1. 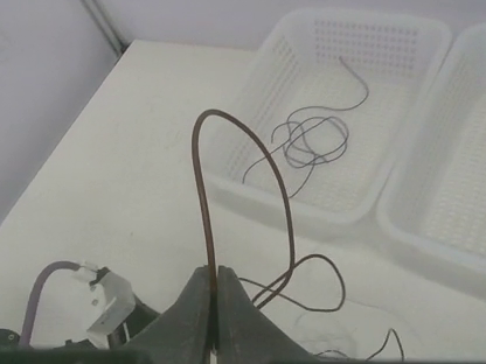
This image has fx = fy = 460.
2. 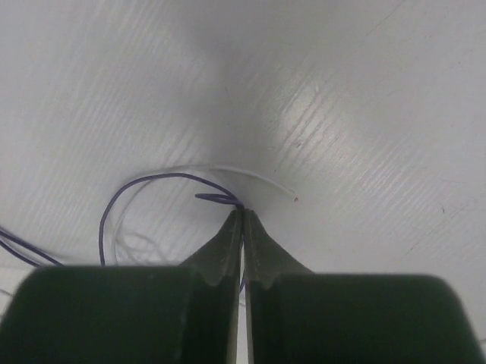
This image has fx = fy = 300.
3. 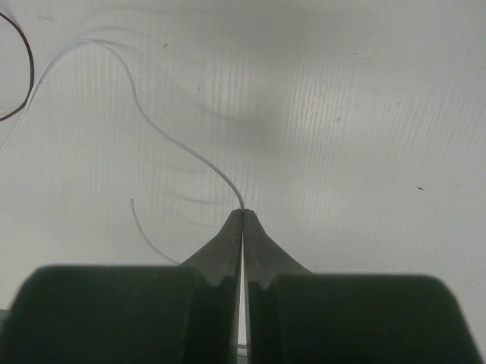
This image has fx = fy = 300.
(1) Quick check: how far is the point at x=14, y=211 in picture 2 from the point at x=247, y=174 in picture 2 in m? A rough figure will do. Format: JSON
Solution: {"result_m": 0.12}
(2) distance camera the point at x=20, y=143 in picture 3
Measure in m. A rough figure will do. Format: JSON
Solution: {"result_m": 0.25}
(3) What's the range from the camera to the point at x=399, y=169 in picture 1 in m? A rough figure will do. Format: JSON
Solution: {"result_m": 0.57}
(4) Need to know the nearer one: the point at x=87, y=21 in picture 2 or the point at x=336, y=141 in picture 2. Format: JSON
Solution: {"result": "point at x=87, y=21 in picture 2"}
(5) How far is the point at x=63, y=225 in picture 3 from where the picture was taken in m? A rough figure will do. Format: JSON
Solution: {"result_m": 0.27}
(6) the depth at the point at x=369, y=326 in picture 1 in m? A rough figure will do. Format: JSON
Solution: {"result_m": 0.58}
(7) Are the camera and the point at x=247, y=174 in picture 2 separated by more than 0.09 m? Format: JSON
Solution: {"result": true}
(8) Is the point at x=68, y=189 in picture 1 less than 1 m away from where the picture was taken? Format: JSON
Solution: {"result": true}
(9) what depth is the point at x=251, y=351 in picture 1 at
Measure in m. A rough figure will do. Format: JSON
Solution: {"result_m": 0.08}
